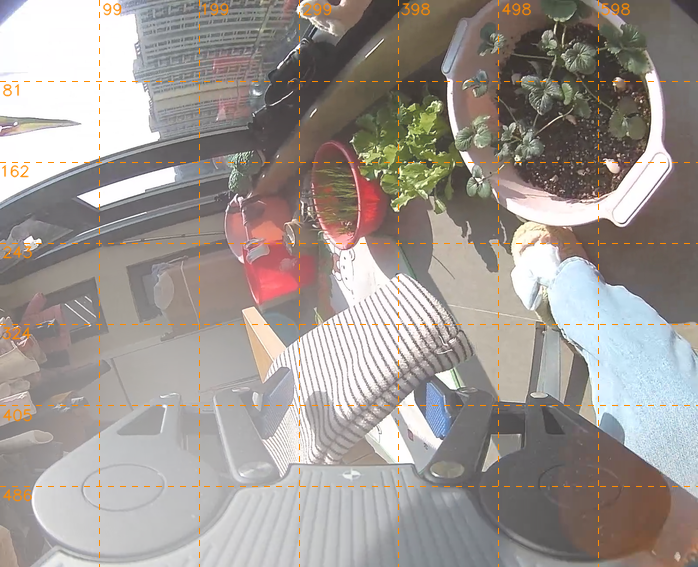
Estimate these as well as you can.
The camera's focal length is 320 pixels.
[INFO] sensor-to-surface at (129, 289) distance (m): 2.10
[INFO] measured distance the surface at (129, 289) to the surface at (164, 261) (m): 0.37
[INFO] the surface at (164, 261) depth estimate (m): 2.19
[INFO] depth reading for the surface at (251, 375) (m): 2.47
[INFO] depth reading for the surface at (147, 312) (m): 2.17
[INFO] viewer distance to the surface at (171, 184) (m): 1.51
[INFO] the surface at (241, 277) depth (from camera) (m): 2.18
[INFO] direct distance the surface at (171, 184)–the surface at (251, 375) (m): 1.57
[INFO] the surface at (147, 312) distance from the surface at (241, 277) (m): 0.86
